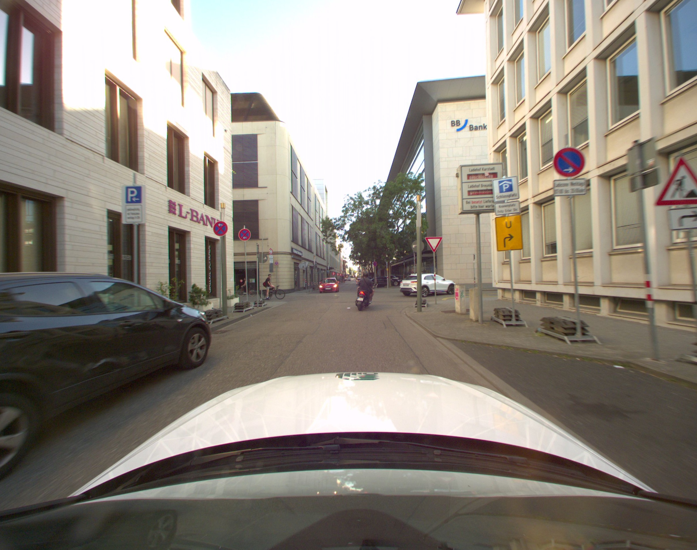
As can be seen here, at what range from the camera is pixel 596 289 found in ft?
23.8

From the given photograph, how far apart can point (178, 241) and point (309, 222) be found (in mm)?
29987

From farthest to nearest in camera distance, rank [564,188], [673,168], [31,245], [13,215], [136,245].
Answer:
[136,245], [31,245], [13,215], [564,188], [673,168]

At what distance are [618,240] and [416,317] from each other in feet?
19.1

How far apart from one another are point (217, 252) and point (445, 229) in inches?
975

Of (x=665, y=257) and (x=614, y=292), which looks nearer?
(x=665, y=257)

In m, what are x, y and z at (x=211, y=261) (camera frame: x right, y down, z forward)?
(-7.36, -0.60, 13.55)

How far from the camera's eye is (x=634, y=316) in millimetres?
6376

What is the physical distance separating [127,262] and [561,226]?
14.4 metres

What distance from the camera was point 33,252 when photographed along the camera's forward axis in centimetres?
622

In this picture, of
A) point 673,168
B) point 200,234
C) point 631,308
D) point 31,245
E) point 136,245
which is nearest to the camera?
point 673,168

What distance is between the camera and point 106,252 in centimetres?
743

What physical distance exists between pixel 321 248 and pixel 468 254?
3165 centimetres

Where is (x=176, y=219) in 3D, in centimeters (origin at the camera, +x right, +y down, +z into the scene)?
(-706, -215, 1042)

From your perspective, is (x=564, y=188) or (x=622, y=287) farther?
(x=622, y=287)

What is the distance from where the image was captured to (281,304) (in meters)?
15.5

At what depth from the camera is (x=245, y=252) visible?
27.1 meters

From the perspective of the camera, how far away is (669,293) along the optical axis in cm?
558

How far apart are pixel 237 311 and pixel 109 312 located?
9.32 meters

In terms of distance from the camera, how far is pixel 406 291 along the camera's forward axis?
16763 mm

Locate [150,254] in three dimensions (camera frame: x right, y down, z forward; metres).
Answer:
(-7.04, -0.65, 9.04)

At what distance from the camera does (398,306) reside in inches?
489

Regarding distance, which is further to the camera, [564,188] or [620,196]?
[620,196]
